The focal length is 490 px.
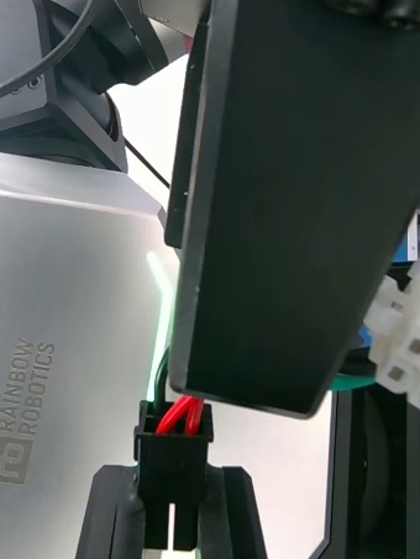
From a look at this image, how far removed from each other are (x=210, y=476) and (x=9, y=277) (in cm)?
14.7

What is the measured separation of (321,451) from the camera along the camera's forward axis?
0.882 ft

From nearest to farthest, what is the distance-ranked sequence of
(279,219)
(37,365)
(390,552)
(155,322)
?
(279,219) → (37,365) → (155,322) → (390,552)

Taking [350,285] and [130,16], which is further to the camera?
[130,16]

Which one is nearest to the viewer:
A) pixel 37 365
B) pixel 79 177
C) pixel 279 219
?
pixel 279 219

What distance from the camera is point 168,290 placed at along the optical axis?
9.26 inches

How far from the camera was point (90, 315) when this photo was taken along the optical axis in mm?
218

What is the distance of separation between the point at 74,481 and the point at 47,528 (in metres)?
0.02

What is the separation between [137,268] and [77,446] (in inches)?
3.25

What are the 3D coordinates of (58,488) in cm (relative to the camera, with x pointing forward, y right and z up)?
(19.9, -6.2, -8.5)

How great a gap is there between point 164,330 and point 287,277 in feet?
0.56

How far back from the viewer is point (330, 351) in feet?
0.22

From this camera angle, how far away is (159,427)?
0.09 meters

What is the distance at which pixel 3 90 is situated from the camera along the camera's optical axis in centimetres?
24.6

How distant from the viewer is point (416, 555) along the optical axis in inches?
11.83

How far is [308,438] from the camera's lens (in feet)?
0.87

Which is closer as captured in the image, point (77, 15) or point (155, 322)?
point (155, 322)

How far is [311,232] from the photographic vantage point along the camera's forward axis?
6.1 cm

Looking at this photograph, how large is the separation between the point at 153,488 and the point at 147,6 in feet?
0.38

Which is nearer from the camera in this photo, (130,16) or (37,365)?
(37,365)

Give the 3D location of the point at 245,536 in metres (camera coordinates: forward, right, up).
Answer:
(0.086, 0.006, -0.044)

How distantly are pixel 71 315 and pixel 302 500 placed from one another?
5.89 inches

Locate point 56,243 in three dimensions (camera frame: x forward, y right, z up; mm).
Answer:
(218, -70, 16)
